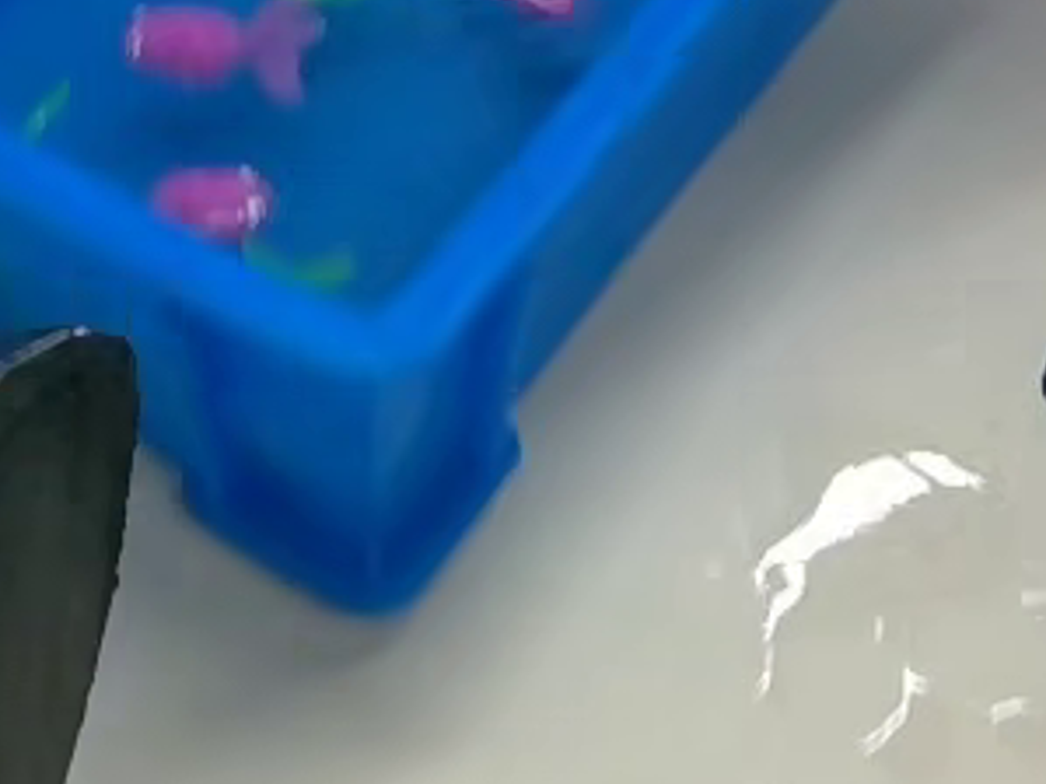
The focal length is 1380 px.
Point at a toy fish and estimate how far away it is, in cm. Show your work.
Location: (180, 43)
Opposite edges: (132, 21), (301, 53)
Apparent size = √((301 - 132)² + (53 - 21)²) = 172 px
Real size ≈ 3.3 cm
Depth = focal length × real size / apparent size = 1380 × 3.3 / 172 = 26.5 cm
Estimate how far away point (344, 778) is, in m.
0.227
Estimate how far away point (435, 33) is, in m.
0.287
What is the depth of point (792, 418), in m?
0.274
